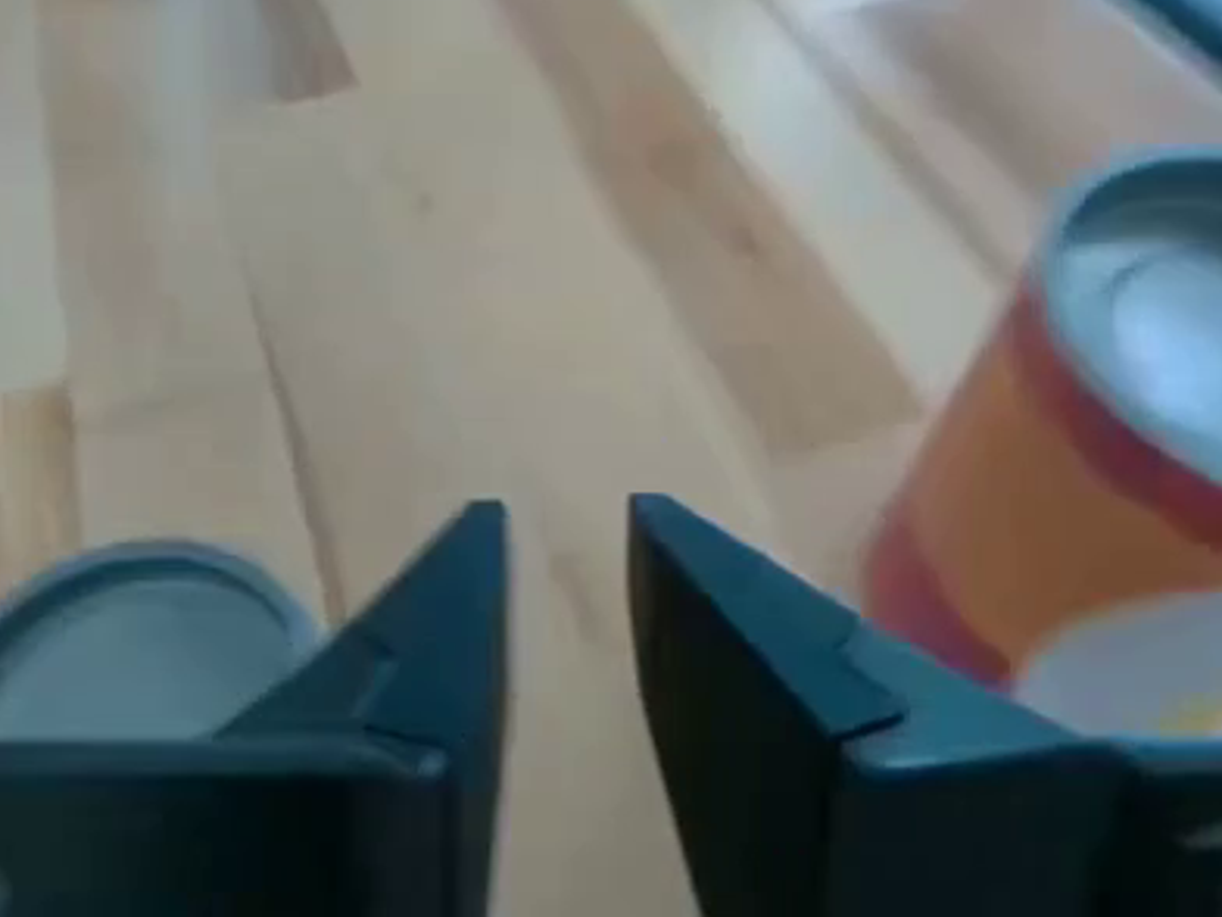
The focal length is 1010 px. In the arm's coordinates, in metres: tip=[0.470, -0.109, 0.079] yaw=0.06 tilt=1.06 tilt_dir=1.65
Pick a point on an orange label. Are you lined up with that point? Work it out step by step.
Orange label: pixel (1164, 463)
Going straight down, the gripper lands at: (546, 793)
Offset right in the image ~ 0.069 m
Offset up in the image ~ 0.010 m
Image right, in the arm's axes = (cos(yaw), sin(yaw)) = (cos(0.06), sin(0.06)) = (0.998, 0.060)
Image up, in the arm's axes = (-sin(yaw), cos(yaw)) = (-0.060, 0.998)
Move = offset right * image right + offset up * image up = 0.069 * (0.998, 0.060) + 0.010 * (-0.060, 0.998) = (0.068, 0.014) m
Target = tip + move = (0.470, -0.109) + (0.068, 0.014) = (0.538, -0.095) m
Length of the move = sqrt(0.068**2 + 0.014**2) = 0.069 m
Lined up (within 0.02 m)? 0.069 >= 0.02, so no
